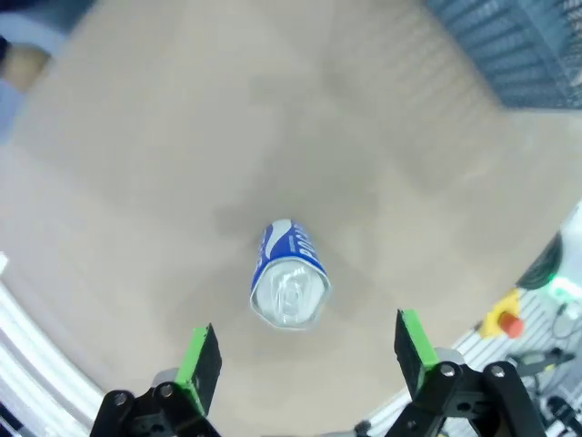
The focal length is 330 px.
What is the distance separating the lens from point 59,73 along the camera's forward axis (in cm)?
26.7

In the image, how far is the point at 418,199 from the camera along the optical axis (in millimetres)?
332

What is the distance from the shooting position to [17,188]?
0.293m

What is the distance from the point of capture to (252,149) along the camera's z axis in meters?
0.308

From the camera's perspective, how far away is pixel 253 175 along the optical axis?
0.315 meters

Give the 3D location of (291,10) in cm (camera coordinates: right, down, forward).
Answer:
(-0.6, -22.2, 27.3)

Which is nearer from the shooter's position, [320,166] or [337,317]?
[320,166]

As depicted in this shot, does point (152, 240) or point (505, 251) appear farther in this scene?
point (505, 251)

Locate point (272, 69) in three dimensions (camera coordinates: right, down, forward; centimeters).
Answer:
(-2.4, -15.9, 28.9)

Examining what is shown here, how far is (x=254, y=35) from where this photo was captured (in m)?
0.278

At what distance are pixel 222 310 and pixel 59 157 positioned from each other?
0.254 meters

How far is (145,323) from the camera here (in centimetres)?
34.6

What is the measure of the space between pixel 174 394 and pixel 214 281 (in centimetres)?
24.4

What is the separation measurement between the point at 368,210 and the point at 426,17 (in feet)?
0.736

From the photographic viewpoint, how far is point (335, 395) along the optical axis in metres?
0.386

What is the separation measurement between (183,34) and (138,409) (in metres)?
0.321

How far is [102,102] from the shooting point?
282 millimetres

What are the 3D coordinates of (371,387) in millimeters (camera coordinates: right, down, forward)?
(96, 197, 387)

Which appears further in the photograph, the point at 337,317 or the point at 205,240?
the point at 337,317

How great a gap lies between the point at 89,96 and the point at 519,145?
49.2cm

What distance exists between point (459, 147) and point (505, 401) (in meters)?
0.302
